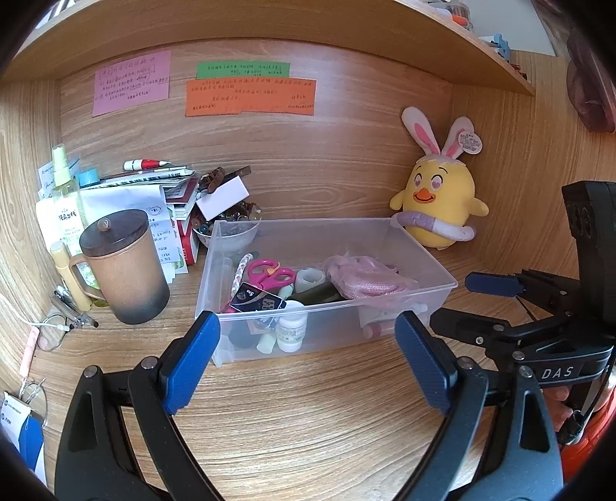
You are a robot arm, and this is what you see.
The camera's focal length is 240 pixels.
Q1. camera distance: the spot at (265, 147) less than the spot at (131, 204)?
(a) No (b) Yes
A1. (a) No

Q2. camera distance: the spot at (263, 239) less than the spot at (241, 178)?
(a) No (b) Yes
A2. (b) Yes

Q3. camera distance: the spot at (165, 221) less than the spot at (367, 81)?
(a) No (b) Yes
A3. (b) Yes

Q4. Depth to the spot at (209, 161), please.
(a) 343 mm (b) 696 mm
A4. (a) 343 mm

Q5. how far away is the spot at (131, 204) from the spot at (265, 147)
(a) 461 mm (b) 229 mm
A5. (b) 229 mm

